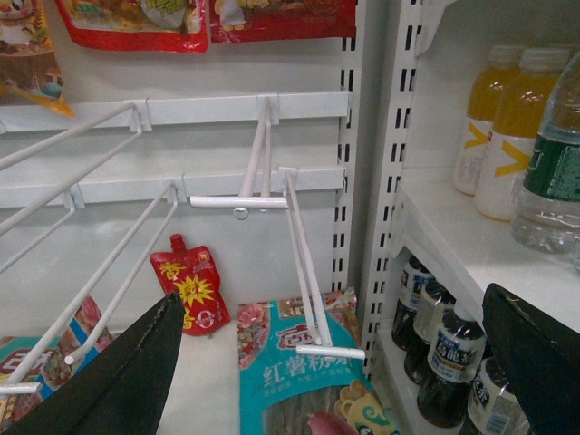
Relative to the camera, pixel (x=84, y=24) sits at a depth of 35.8 cm.
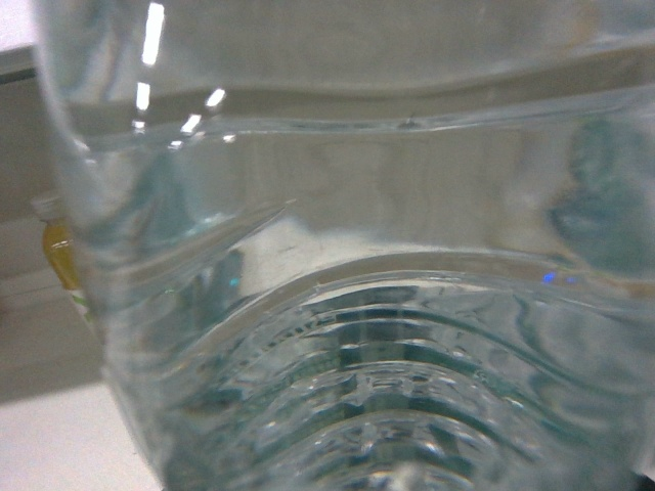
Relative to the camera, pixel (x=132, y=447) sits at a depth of 33.0 cm.
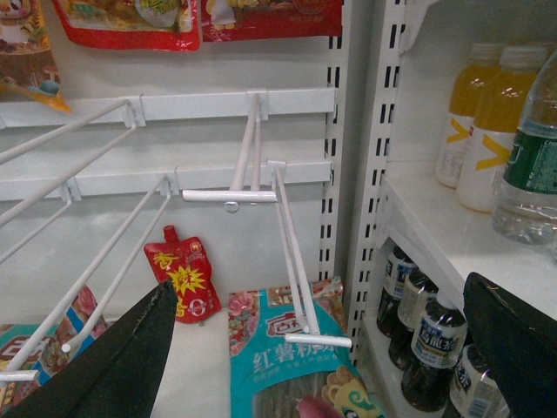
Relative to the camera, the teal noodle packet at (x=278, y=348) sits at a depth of 50.3 cm.
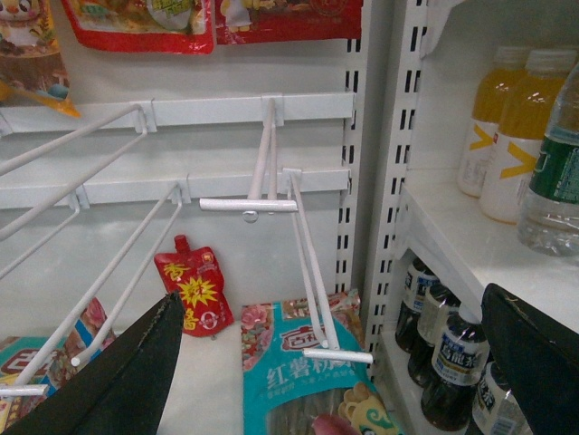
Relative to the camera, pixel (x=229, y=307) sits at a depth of 60.4 cm.
